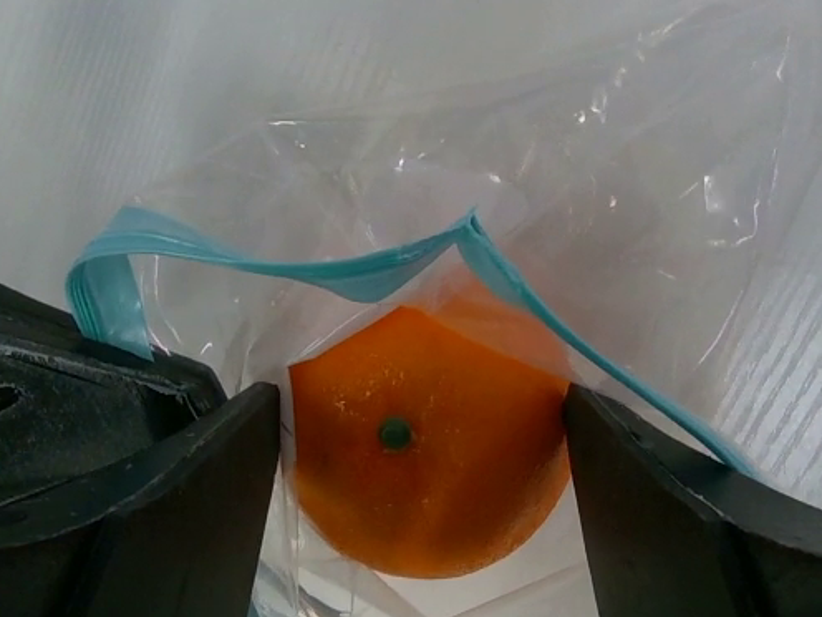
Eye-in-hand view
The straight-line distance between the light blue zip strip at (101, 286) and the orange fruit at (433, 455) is 7.4 cm.
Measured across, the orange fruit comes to 5.7 cm.
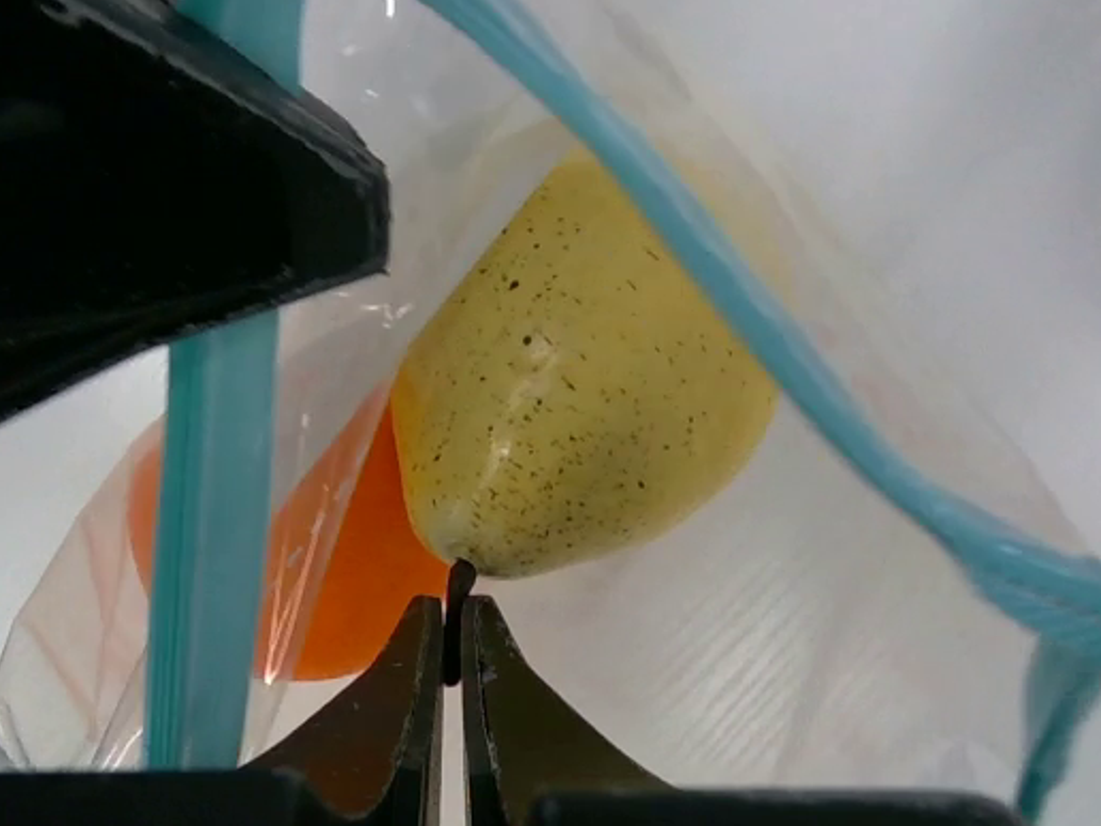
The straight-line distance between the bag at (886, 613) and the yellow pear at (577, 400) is 15.2 cm.
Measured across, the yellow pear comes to 6.2 cm.
